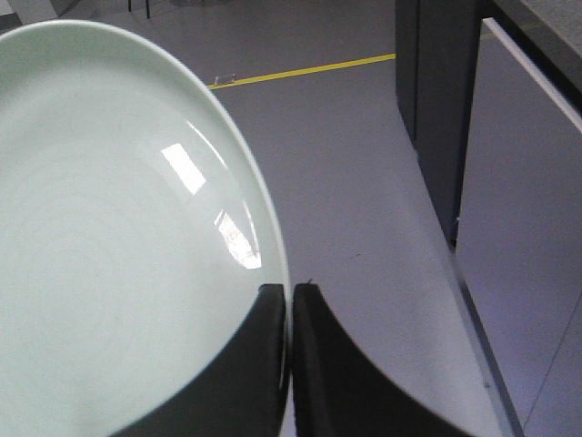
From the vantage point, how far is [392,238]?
143.8cm

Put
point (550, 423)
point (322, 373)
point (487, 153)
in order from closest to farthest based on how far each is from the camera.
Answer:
point (322, 373), point (550, 423), point (487, 153)

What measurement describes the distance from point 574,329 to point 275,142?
148.2 cm

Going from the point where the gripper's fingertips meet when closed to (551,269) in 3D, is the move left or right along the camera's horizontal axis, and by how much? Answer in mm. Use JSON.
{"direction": "right", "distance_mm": 378}

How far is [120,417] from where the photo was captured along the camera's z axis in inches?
5.69

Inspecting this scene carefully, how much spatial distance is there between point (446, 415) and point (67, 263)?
1070 millimetres

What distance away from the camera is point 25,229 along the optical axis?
0.542 feet

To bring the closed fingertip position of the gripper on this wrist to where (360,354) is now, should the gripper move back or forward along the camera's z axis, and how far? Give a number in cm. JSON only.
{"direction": "back", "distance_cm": 3.8}

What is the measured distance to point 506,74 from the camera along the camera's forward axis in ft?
2.384

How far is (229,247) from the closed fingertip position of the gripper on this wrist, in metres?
0.037

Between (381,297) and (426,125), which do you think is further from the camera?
(426,125)

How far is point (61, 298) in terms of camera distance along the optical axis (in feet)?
0.519

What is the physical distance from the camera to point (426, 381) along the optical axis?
3.568 ft

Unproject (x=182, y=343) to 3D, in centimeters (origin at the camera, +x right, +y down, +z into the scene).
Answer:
(-3.5, 4.5, 14.6)

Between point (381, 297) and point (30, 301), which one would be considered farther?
point (381, 297)

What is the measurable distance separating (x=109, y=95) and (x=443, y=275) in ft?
4.169

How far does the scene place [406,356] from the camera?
114.3cm

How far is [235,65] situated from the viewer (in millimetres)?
2609

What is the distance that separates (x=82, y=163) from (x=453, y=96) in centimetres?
107.5

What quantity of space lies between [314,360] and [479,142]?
90.6 centimetres

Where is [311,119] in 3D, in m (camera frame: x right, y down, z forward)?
(0.100, -0.376, 2.034)

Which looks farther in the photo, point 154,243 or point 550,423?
point 550,423

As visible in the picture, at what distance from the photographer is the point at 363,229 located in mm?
1488

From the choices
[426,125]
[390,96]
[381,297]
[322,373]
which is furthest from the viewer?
[390,96]

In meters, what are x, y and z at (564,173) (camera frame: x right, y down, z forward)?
(0.352, -0.038, 0.583)

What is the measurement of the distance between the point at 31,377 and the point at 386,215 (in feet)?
4.668

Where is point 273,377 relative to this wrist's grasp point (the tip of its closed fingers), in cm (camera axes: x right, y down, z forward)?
(-0.3, 0.0, -4.3)
